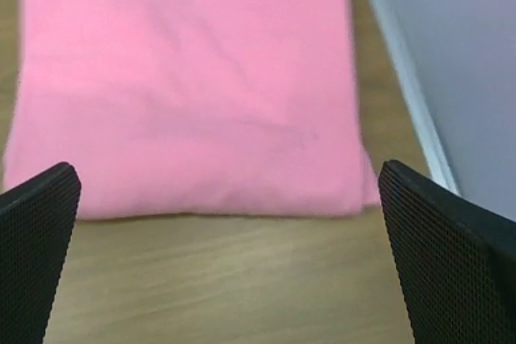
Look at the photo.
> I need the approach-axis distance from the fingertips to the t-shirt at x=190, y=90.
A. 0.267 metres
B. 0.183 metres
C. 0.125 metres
B
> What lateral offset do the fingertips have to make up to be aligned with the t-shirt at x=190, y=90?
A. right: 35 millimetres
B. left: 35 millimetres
B
